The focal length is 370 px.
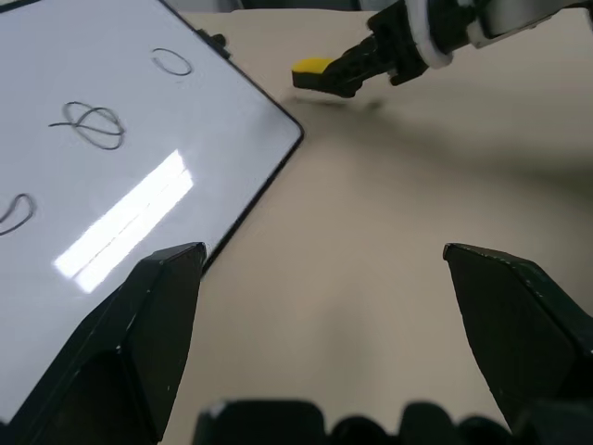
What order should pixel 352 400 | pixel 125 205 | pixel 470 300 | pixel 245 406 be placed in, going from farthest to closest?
pixel 125 205
pixel 352 400
pixel 470 300
pixel 245 406

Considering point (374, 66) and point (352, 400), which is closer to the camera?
point (352, 400)

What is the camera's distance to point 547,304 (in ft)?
0.214

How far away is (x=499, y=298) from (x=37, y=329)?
19.2 cm

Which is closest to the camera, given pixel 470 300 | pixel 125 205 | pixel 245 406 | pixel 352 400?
pixel 245 406

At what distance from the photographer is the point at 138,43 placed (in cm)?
26.7

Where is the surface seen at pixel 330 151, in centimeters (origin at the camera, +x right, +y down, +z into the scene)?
(2.9, -6.6, 32.2)

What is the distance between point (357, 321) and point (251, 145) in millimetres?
155

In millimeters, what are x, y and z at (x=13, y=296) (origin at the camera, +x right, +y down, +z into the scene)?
(-133, 33, 170)

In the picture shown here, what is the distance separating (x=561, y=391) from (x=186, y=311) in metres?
0.077

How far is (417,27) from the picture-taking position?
0.253 metres

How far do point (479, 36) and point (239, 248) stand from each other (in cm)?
22.2

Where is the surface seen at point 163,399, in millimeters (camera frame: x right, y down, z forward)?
(-26, 34, 71)

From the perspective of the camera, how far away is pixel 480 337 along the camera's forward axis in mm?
85

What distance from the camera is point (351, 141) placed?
33.1 cm

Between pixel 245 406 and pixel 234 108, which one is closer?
pixel 245 406

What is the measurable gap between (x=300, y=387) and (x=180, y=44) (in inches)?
10.54

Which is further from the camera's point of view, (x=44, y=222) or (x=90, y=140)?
(x=90, y=140)

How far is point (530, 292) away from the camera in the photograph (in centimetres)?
6.8

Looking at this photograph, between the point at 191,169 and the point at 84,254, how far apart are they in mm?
87

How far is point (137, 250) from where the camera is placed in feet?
0.680

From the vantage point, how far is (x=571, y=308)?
0.211 feet

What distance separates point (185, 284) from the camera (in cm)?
8.8
